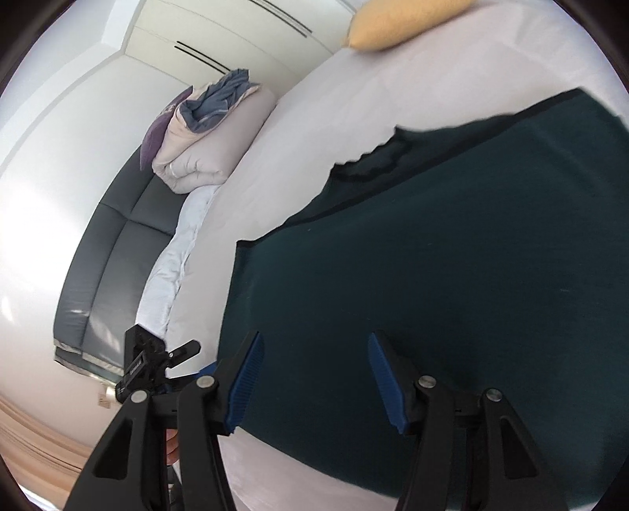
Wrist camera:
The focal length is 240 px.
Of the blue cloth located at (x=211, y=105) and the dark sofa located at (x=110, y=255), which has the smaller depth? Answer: the blue cloth
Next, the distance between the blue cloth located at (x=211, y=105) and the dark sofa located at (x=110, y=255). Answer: ~0.988 meters
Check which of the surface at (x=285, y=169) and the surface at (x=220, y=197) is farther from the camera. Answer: the surface at (x=220, y=197)
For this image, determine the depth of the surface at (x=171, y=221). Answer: ~1.268 meters
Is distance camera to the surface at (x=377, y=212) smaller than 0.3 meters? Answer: yes
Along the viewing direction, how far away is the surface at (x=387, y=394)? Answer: ~0.074 meters
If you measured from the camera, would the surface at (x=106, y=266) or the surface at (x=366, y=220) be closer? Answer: the surface at (x=366, y=220)
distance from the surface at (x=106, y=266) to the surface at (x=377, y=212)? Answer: ~1.474 meters
